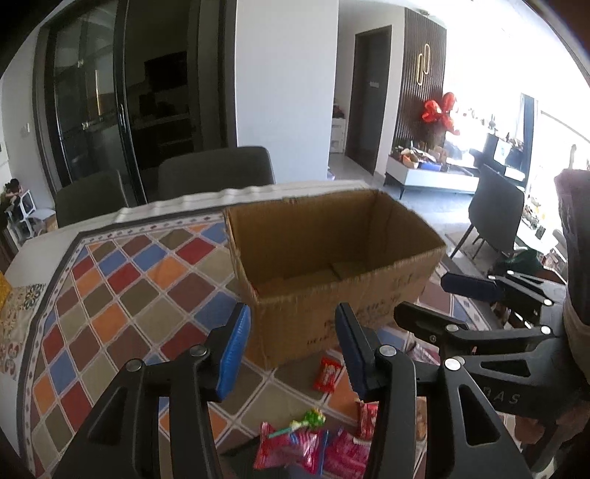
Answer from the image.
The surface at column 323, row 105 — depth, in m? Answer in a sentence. The distance from the camera to the surface at column 323, row 105 is 1.183 metres.
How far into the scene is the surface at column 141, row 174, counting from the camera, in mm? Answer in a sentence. The distance from the camera to the surface at column 141, row 174 is 2627 millimetres.
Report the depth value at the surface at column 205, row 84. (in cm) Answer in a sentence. The estimated depth of the surface at column 205, row 84 from the camera is 106.4 centimetres.
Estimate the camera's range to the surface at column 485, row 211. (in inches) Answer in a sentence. The estimated depth of the surface at column 485, row 211 from the camera is 39.2 inches.
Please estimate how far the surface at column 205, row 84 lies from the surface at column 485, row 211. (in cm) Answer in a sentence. The distance from the surface at column 205, row 84 to the surface at column 485, row 211 is 190.0 centimetres.
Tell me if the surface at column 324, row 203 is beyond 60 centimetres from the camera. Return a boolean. False
